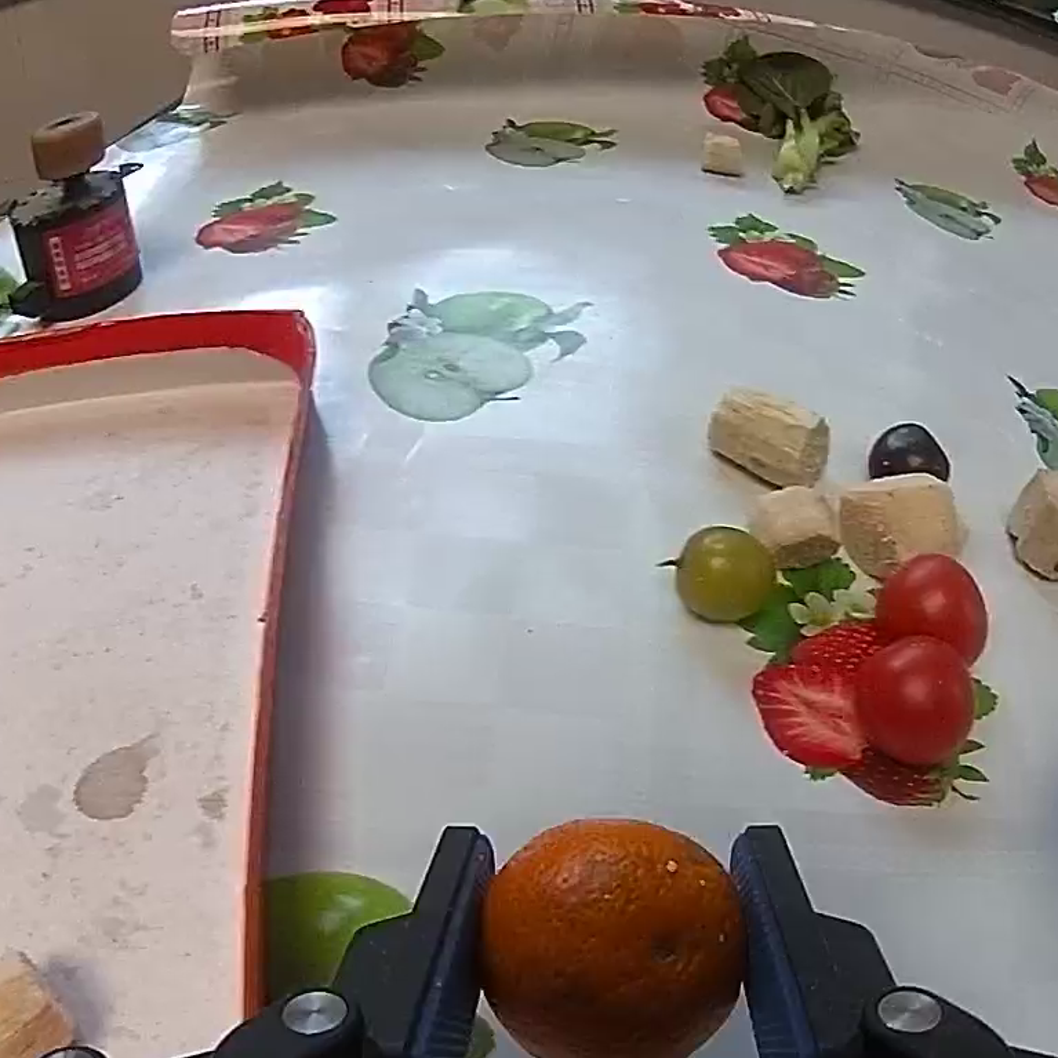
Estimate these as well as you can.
1. If I tell you to grab whichever is farther right in the image, which do you take, the orange at (x=609, y=924) or the beige block at (x=1053, y=527)?
the beige block
2. The arm sets a ruler down so it separates the beige block at (x=1053, y=527) from the orange at (x=609, y=924). Which side of the ruler is the orange at (x=609, y=924) on in the image, left or right?
left
3. If the green grape at (x=723, y=577) were perfectly sharp in this shot, would any blur on the orange at (x=609, y=924) come from it being behind the focus or in front of the focus?
in front of the focus
4. If the two objects were slid sideways until they lined up along the camera's line of sight, which would be blocked from view, the orange at (x=609, y=924) or the green grape at (x=723, y=577)?
the green grape
